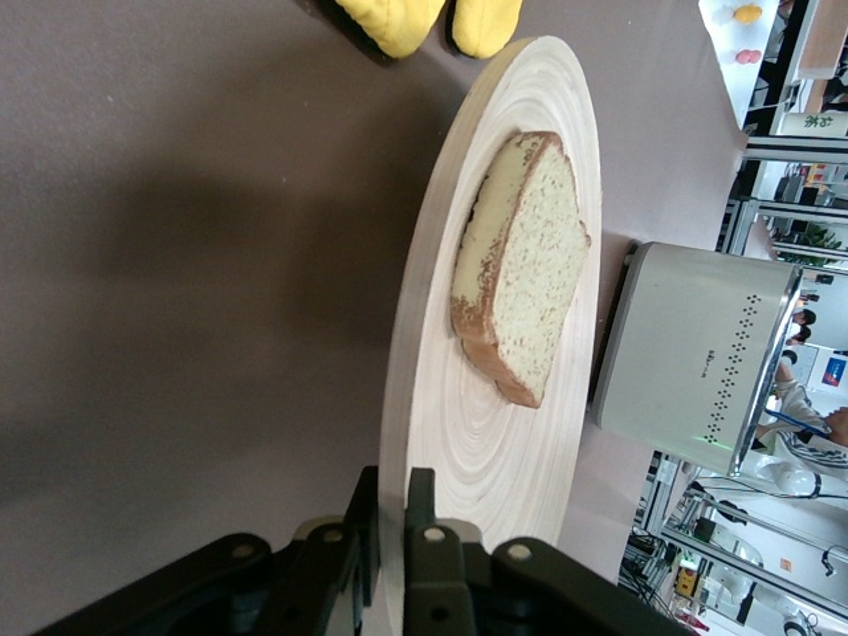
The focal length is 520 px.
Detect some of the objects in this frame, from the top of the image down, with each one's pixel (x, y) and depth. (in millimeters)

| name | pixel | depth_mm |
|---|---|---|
| bread slice | [525, 243] | 191 |
| white toaster | [693, 349] | 558 |

